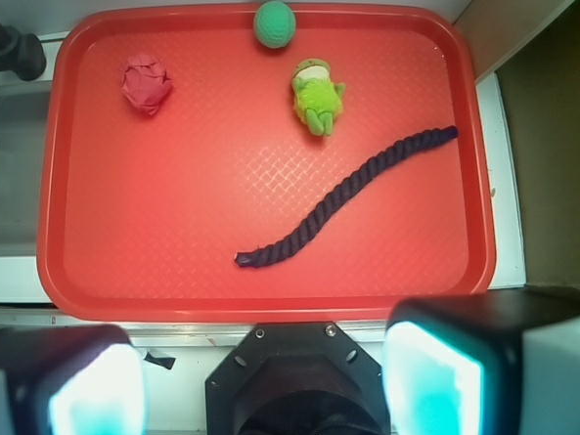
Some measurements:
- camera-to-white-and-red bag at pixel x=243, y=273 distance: not in view
- the tray at pixel x=166, y=299 depth value: 27.8 cm
